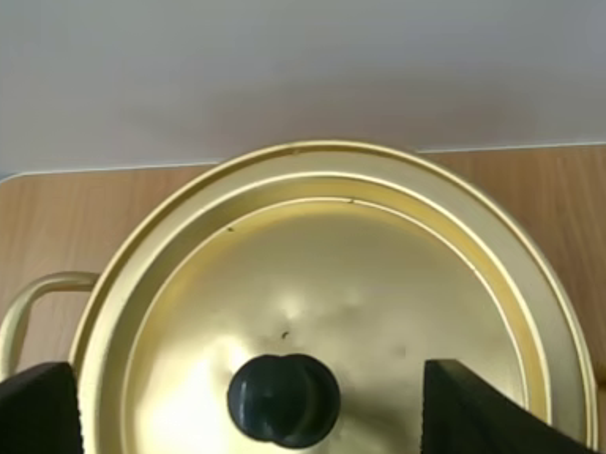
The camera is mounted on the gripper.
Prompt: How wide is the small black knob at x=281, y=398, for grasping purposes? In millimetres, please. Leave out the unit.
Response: 33

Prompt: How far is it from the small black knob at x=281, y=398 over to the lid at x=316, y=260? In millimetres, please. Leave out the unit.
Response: 50

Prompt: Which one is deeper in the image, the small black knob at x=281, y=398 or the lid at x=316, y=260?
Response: lid

